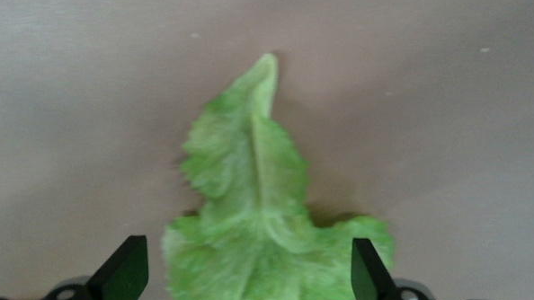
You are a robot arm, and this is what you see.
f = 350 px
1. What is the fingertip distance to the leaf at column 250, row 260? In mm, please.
24 millimetres.
